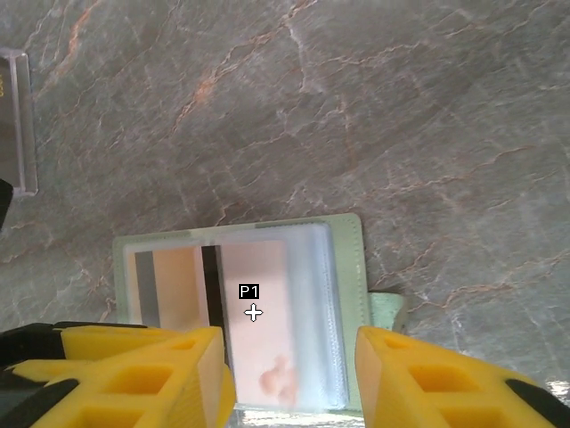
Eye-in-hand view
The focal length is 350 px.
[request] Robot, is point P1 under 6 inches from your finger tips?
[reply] yes
